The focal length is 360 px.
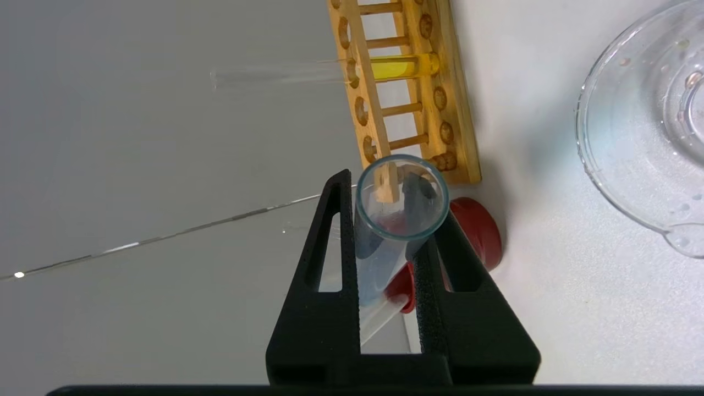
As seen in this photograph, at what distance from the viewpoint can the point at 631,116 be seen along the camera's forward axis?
0.594 ft

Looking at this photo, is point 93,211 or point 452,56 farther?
point 93,211

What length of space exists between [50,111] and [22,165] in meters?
0.062

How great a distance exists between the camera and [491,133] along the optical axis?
27.5cm

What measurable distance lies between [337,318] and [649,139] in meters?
0.191

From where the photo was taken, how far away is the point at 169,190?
0.413 meters

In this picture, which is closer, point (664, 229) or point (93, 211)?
point (664, 229)

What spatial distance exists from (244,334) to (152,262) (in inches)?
5.69

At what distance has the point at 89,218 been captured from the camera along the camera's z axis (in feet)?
1.261

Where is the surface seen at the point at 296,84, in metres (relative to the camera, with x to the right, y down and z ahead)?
(-0.067, -0.145, 0.462)

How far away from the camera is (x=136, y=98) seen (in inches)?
15.51

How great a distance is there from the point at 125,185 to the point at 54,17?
0.598 feet

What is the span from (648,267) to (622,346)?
0.061m

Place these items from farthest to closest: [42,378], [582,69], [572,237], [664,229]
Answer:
[42,378], [572,237], [582,69], [664,229]

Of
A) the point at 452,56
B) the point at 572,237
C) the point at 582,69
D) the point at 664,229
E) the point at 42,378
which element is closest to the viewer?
the point at 664,229

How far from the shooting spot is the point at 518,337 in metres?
0.070

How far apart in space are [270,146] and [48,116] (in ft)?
0.755

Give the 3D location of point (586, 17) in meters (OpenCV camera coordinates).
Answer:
(0.129, -0.097, 0.191)

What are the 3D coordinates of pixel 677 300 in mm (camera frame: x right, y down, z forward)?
(173, 55, 185)

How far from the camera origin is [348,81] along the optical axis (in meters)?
0.281

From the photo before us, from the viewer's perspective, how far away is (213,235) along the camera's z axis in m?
0.433

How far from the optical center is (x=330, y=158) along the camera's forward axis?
48.3 centimetres

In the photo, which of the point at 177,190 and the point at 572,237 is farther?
the point at 177,190
